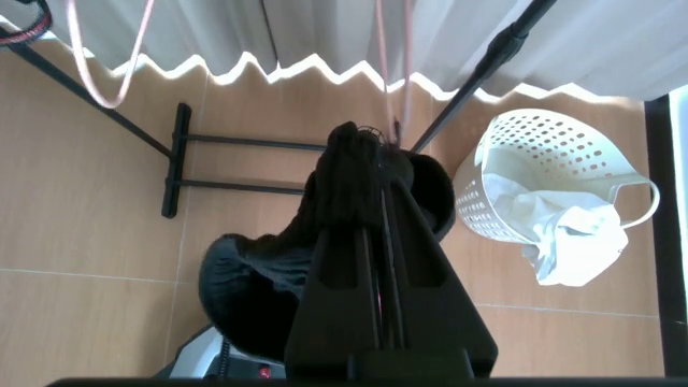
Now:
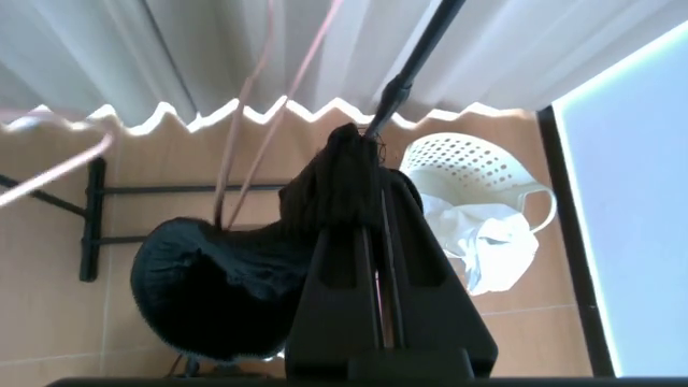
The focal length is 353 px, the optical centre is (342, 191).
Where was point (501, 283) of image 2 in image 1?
[575, 277]
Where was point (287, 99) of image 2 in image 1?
[366, 64]
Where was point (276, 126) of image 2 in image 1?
[353, 90]
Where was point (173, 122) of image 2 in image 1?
[254, 72]
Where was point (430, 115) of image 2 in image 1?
[517, 89]
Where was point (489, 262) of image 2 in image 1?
[566, 253]
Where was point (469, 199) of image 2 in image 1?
[549, 185]
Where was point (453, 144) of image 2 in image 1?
[541, 123]
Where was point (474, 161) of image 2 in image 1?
[562, 144]
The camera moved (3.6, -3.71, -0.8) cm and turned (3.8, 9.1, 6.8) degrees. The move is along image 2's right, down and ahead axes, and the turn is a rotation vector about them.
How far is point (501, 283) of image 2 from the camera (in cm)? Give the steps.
Match in image 1: (575, 277)
Lens distortion: small
With the camera's turn undone = (575, 277) rotated by (-3.8, -9.1, -6.8) degrees = (513, 270)
Parallax in y = 270 - 283 = -13 px
Pixels from centre = 270 - 191 = 79 px
Depth = (focal length × move down - pixels from centre × move ahead) / parallax = (353 × (-3.71) - 79 × (-0.8)) / (-13) = (-1309.63 - (-63.2)) / (-13) = -1246.43 / (-13) = 95.9 cm
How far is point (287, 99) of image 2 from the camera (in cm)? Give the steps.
Match in image 1: (366, 64)
Lens distortion: small
With the camera's turn undone = (366, 64) rotated by (-3.8, -9.1, -6.8) degrees = (296, 91)
Parallax in x = 296 - 287 = 9 px, too small to triangulate
Estimated depth ≈ 124.7 cm
